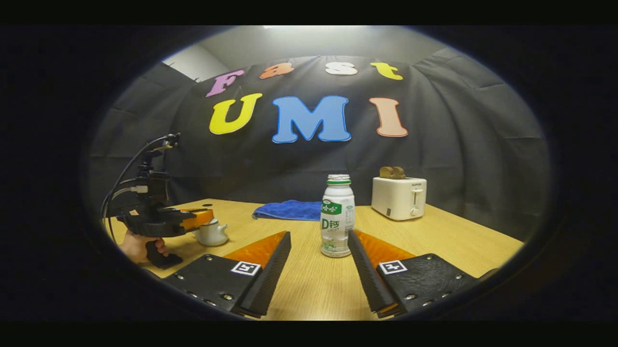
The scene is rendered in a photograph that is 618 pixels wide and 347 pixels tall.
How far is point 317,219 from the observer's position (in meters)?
0.44

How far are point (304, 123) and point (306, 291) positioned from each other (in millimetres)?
671

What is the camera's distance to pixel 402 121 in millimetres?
594

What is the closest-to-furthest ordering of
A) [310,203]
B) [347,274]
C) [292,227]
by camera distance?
[347,274] → [292,227] → [310,203]

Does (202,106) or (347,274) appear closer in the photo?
(347,274)

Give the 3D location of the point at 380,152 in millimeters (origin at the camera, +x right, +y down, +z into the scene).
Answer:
(335, -119, 620)

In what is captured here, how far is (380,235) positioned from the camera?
11.76 inches

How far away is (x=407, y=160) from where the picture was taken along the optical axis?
0.61 meters

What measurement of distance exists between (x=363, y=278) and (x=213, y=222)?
0.29 meters

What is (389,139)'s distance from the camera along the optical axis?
0.61 meters

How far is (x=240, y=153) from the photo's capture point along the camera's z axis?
0.68 m

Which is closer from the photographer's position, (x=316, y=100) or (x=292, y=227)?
(x=292, y=227)

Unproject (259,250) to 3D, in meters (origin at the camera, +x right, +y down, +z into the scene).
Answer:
(-0.040, 0.069, 0.097)

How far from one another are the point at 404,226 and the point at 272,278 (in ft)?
1.36

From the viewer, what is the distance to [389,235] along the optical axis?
290 millimetres

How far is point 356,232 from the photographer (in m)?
0.13

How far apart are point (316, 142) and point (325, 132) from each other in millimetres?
65
